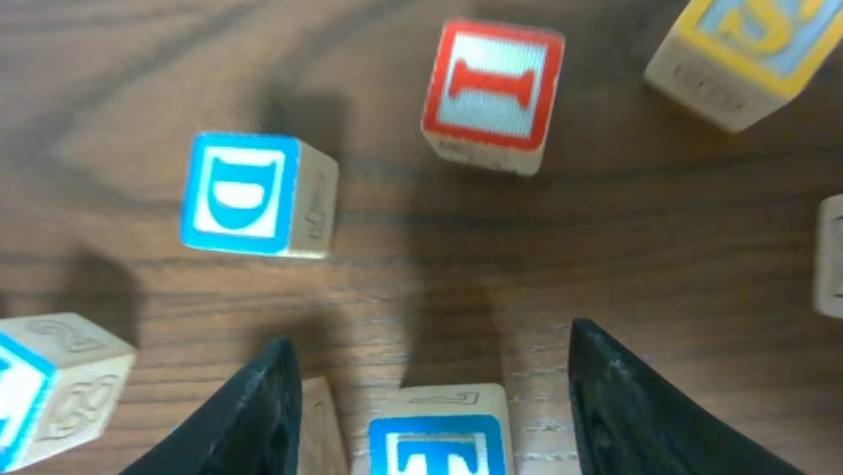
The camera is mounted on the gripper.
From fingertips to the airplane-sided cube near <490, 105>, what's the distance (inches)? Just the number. 2.5
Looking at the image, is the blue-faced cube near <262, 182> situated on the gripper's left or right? left
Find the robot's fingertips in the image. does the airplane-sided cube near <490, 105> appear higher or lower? higher
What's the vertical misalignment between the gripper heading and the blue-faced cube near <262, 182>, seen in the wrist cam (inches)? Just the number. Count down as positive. -0.7
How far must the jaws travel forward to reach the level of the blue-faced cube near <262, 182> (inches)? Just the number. 1.9
